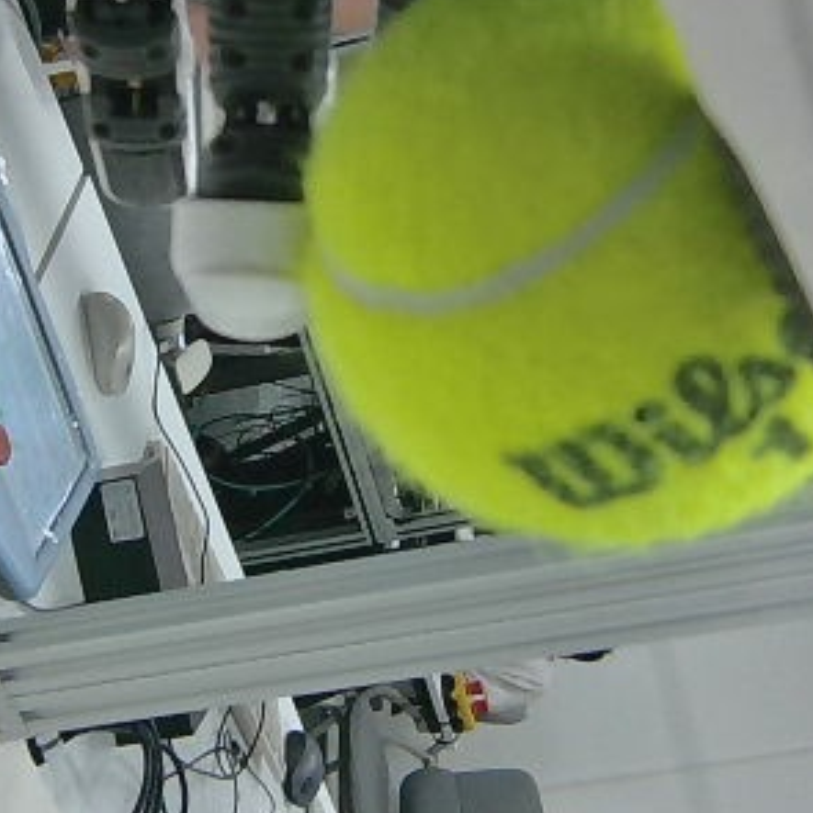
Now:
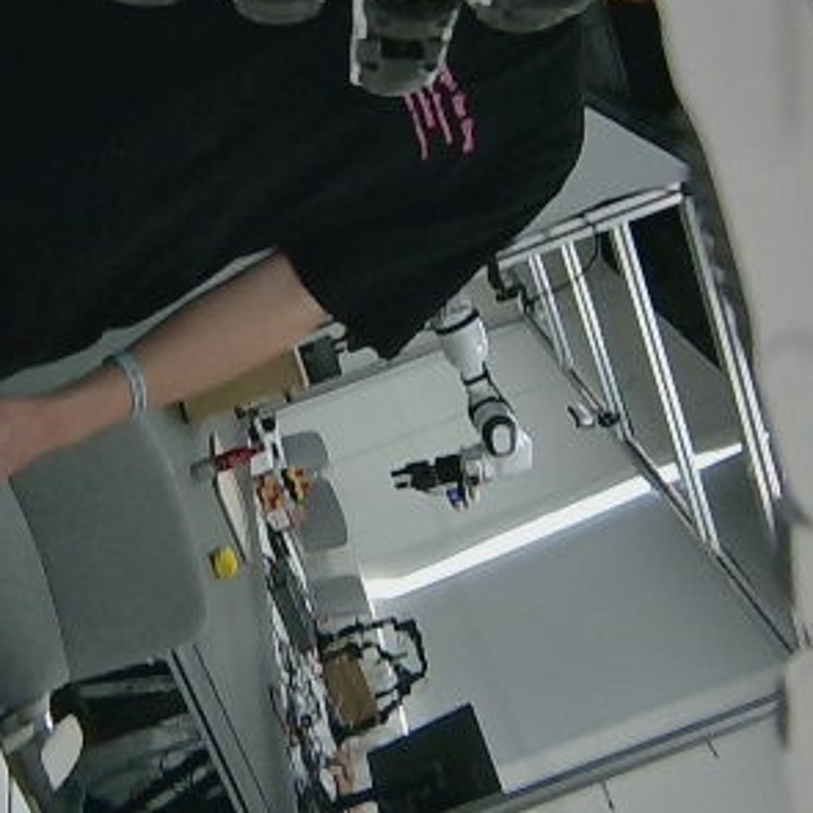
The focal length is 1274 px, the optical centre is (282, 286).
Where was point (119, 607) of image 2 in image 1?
hidden
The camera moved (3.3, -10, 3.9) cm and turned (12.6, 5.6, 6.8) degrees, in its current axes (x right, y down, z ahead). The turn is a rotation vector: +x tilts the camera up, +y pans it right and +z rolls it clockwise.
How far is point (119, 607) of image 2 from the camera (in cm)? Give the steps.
In image 1: hidden, so can't triangulate
Estimated depth ≈ 208.8 cm
